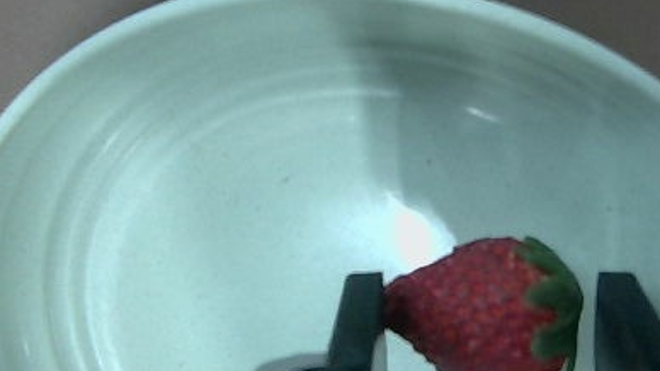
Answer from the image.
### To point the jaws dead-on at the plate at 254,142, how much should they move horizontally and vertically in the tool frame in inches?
2.0 in left and 1.3 in up

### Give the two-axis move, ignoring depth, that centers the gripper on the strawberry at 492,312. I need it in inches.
0.0 in left and 0.3 in up

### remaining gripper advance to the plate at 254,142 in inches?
around 0.8 in

